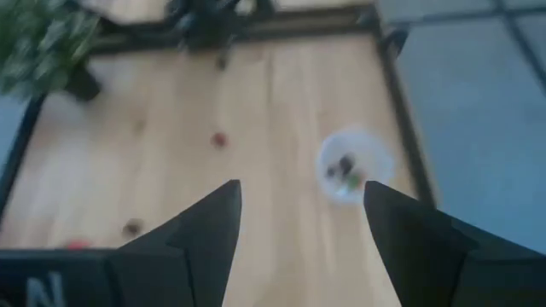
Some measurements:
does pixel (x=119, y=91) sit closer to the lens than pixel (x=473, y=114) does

Yes

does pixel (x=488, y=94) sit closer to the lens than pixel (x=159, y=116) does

No

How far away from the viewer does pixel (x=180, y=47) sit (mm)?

608 mm

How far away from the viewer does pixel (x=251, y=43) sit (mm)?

606 mm

